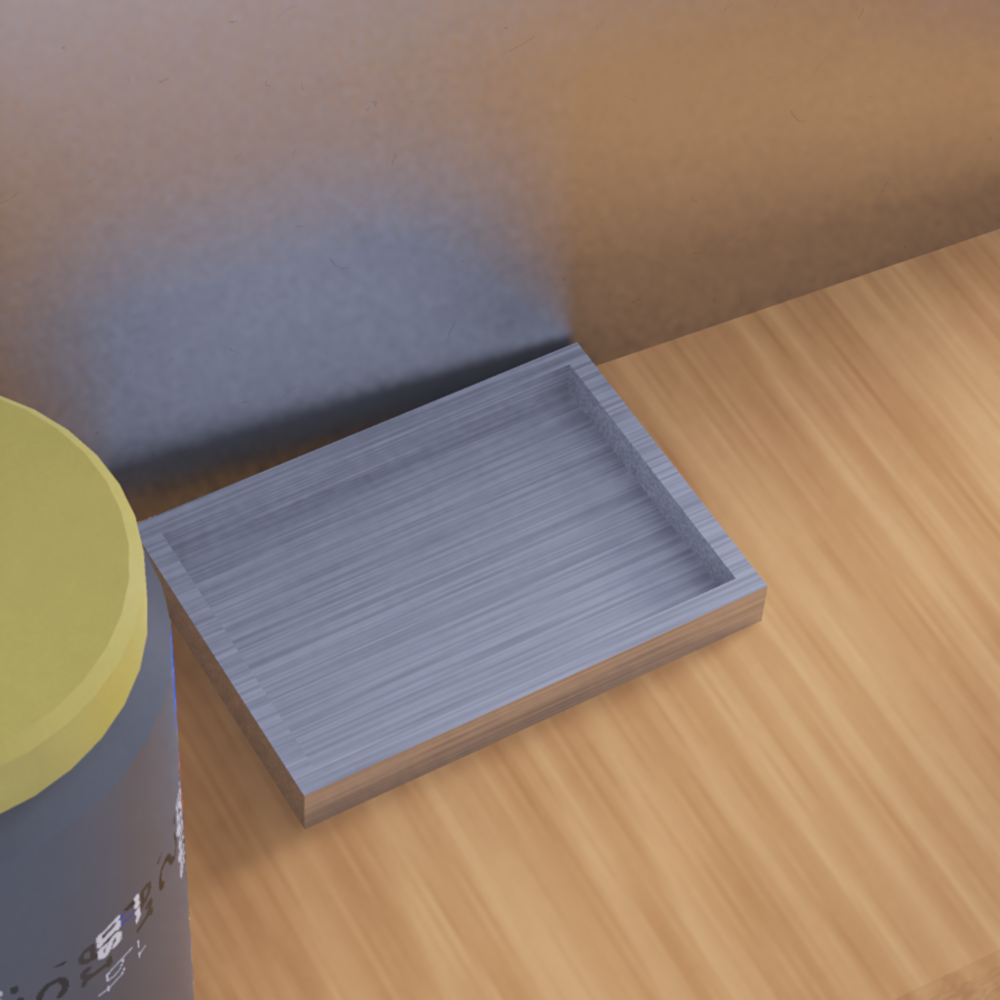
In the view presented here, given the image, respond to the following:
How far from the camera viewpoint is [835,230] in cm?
67.1

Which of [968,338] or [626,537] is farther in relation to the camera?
[968,338]

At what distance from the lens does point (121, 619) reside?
0.461 meters

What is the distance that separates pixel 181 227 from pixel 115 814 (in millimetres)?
144

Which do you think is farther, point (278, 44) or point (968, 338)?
point (968, 338)

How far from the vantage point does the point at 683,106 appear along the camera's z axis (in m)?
0.619

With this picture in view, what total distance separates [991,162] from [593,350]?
0.309ft

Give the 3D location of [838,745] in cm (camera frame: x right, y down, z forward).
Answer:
(6.4, 4.6, 61.0)

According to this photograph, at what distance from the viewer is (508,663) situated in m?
0.615

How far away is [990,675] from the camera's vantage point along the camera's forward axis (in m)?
0.622

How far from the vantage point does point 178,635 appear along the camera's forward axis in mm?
620

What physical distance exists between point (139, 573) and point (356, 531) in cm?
16.8

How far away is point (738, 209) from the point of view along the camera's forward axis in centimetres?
65.0

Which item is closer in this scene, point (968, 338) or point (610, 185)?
point (610, 185)

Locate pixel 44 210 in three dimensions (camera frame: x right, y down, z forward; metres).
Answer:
(-0.079, -0.050, 0.561)

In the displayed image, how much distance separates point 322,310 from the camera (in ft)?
2.018

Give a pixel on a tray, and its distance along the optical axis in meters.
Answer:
[446,581], 0.627 meters

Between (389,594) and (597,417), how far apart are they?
60 mm
